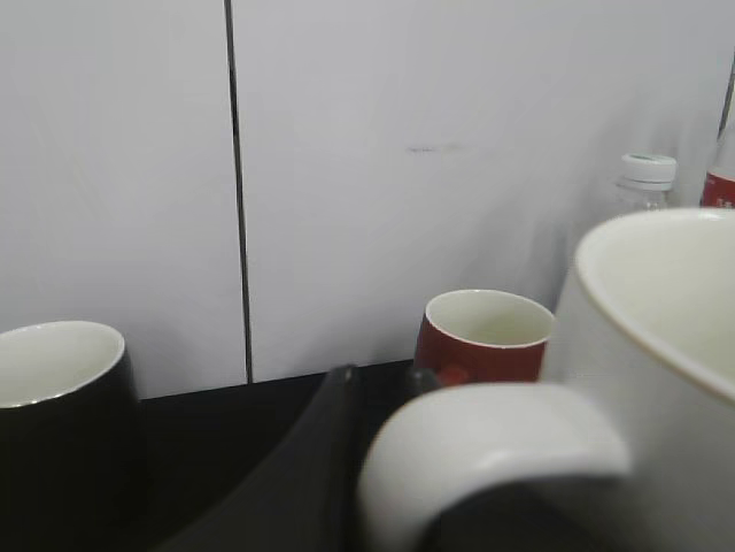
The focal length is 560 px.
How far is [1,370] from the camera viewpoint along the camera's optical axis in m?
0.310

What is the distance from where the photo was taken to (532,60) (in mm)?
389

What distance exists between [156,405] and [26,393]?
0.082 meters

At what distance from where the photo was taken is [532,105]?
15.78 inches

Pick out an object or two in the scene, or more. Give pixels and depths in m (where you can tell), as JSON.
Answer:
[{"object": "dark mug", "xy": [57, 403], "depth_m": 0.260}, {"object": "cup", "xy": [666, 334]}]

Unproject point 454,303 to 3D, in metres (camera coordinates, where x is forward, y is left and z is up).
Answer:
(0.352, -0.054, -0.029)

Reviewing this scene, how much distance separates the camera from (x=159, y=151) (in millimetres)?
340

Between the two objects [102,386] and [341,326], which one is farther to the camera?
[341,326]

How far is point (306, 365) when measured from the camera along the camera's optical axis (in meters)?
0.417

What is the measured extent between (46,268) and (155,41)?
0.151m

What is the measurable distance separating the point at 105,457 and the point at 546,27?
14.51 inches

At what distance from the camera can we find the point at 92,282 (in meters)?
0.358

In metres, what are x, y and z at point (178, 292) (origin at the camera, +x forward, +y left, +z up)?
(0.376, 0.125, -0.023)

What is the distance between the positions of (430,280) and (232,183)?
16.2cm

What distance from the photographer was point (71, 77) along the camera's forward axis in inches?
12.33

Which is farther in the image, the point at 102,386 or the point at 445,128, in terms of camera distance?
the point at 445,128

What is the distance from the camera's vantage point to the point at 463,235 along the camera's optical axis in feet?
1.384

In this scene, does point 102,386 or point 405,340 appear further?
point 405,340
